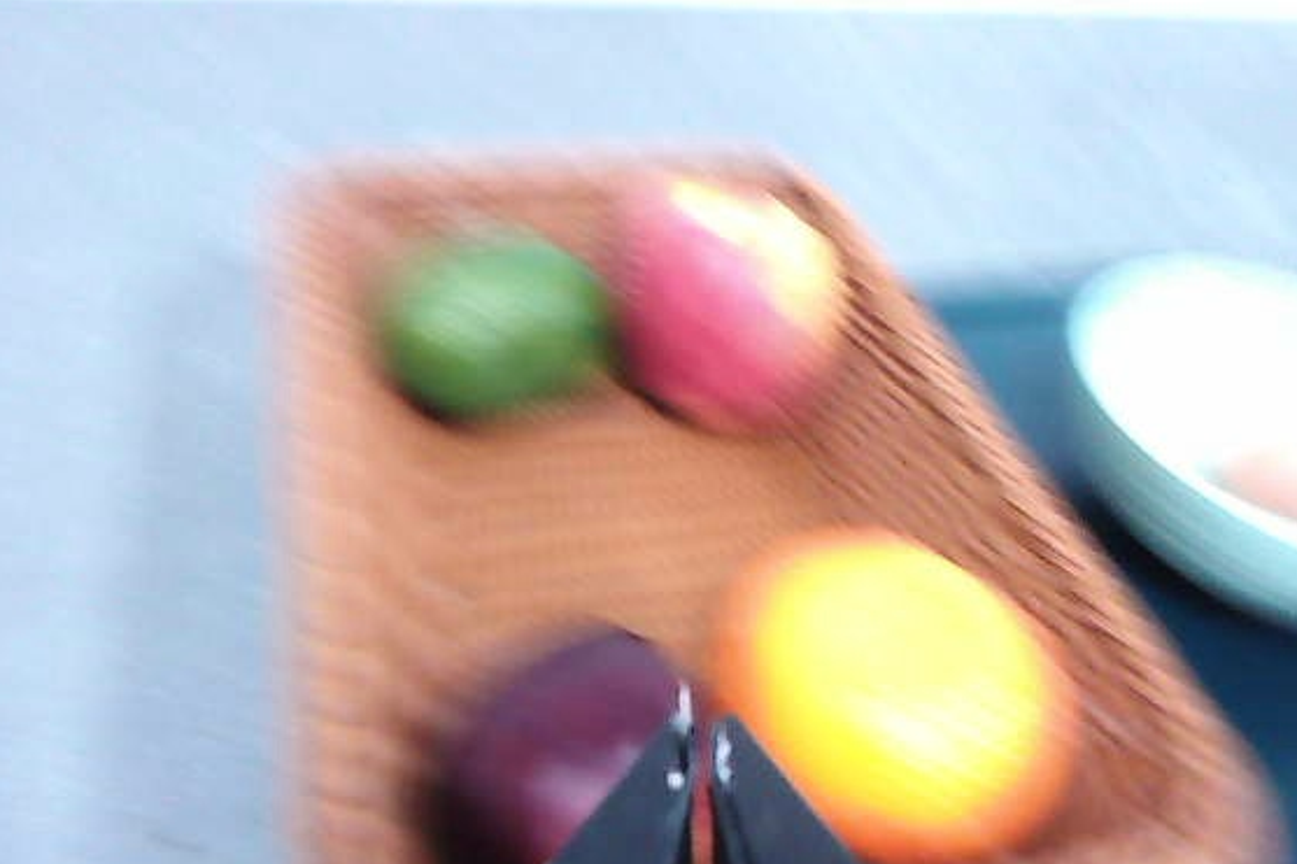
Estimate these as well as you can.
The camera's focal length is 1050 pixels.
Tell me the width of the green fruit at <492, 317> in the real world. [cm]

7.3 cm

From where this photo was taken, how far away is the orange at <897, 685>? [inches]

9.2 in

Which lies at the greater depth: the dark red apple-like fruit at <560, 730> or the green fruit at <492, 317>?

the green fruit

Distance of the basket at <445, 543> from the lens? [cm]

32.0 cm

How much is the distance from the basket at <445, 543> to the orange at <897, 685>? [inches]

6.0 in

